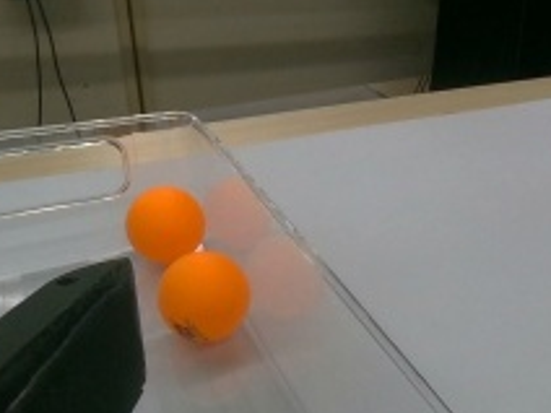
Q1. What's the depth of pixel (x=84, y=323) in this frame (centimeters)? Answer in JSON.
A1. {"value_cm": 7.6}

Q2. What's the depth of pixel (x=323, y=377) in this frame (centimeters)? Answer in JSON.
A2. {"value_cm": 24.8}

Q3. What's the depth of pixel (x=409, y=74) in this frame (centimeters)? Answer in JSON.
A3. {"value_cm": 190.0}

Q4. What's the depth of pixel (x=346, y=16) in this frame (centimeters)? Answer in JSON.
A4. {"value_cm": 170.1}

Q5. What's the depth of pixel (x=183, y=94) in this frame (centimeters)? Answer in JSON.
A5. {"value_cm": 160.7}

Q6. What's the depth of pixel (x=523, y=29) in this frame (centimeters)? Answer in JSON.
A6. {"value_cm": 143.7}

